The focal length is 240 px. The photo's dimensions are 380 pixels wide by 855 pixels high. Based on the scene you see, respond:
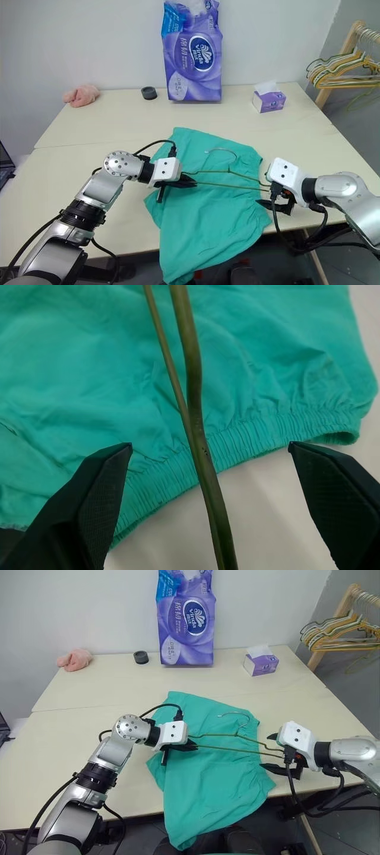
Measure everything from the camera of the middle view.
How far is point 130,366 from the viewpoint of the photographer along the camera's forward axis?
6.29 inches

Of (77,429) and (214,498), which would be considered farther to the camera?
(77,429)

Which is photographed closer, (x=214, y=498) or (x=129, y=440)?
(x=214, y=498)

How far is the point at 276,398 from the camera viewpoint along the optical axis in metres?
0.155

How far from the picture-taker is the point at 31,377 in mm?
151

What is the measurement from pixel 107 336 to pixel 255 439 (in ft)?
0.404

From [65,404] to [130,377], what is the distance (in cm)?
4.5

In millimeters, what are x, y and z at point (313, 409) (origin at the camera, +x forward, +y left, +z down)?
(156, -84, -12)

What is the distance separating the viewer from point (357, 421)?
6.12 inches

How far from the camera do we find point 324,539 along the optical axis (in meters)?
0.079

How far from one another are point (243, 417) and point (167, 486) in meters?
0.064

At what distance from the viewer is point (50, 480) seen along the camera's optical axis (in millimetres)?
133

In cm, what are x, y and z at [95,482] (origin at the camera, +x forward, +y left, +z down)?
(6.7, 2.7, 1.6)

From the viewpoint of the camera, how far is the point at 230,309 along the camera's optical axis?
0.176 m

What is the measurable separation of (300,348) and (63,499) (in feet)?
0.554

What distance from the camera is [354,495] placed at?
0.064m

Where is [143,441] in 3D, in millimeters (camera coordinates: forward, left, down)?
(141, 27, 9)

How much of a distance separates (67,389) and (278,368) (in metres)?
0.144

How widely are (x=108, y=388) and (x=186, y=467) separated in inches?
2.90

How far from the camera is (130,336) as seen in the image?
0.164 meters
